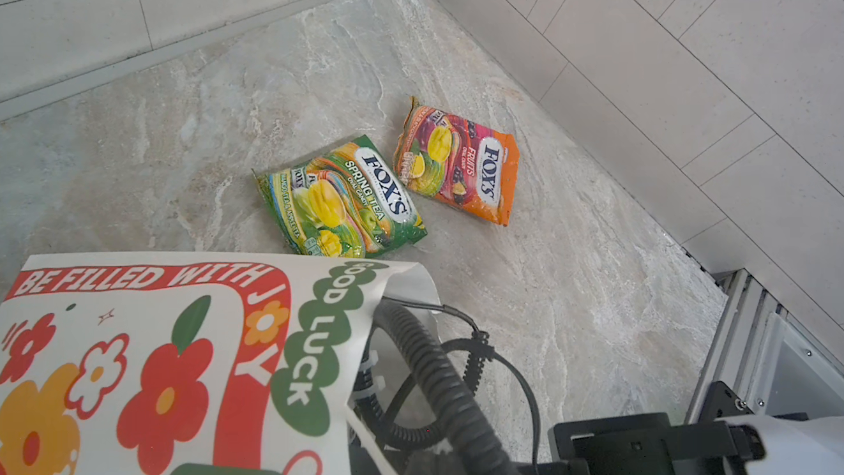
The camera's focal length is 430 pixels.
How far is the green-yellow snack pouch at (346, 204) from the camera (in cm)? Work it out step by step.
Real span ≈ 13.8 cm
Endpoints: (282, 229), (400, 183)
Span in pixels = √((400 − 282)² + (229 − 183)²) = 127 px
Distance from the camera = focal length × real span ÷ span in pixels = 430 × 13.8 ÷ 127 = 46.7 cm
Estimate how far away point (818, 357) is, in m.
0.661
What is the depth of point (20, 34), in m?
0.401
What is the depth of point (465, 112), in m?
0.623
